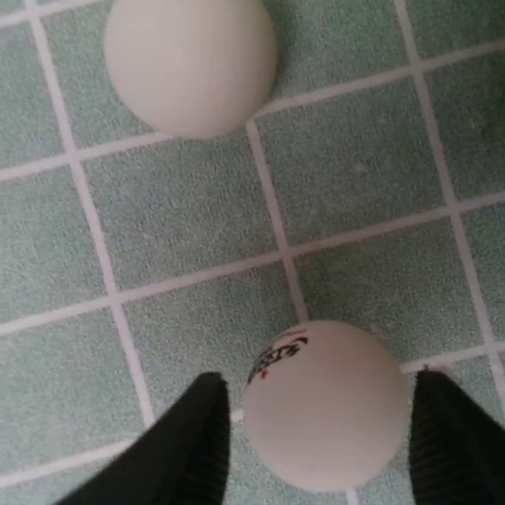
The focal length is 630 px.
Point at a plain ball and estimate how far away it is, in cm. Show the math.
Location: (191, 62)
Edge pixels: (107, 69), (276, 69)
Size in the image = 276 - 107 = 169 px
True size ≈ 4.0 cm
Distance from the camera = focal length × true size / size in the image = 630 × 4.0 / 169 = 14.9 cm
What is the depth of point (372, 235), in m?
0.177
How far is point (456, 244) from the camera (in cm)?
17.8
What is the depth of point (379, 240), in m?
0.177
